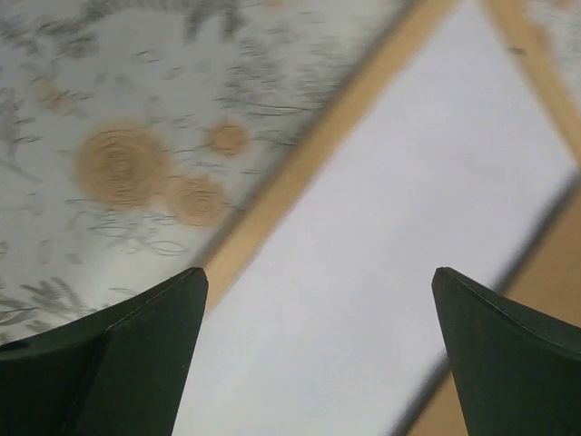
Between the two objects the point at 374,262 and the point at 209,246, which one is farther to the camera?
the point at 374,262

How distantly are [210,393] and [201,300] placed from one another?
14.5 centimetres

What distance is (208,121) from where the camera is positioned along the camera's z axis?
217 millimetres

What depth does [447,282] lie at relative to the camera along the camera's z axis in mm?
129

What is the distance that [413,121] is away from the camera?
10.07 inches

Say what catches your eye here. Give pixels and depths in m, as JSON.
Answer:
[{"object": "plain white sheet", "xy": [413, 209], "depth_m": 0.273}]

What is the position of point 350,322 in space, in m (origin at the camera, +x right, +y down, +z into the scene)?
(0.044, 0.076, 0.280)

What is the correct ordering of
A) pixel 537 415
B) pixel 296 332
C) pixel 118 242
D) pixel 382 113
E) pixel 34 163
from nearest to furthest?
pixel 537 415
pixel 34 163
pixel 118 242
pixel 382 113
pixel 296 332

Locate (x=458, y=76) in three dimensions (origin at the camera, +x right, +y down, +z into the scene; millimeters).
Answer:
(116, -97, 258)

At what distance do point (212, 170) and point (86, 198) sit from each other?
6.5cm

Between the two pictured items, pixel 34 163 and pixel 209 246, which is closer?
pixel 34 163

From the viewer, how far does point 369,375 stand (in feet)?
0.981

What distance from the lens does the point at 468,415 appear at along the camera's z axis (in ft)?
0.358

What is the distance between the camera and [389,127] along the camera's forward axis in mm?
252

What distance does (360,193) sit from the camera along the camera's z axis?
0.843ft

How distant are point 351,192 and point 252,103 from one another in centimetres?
8.4

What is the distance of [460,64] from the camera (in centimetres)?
25.6

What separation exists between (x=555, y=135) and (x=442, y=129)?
0.116m
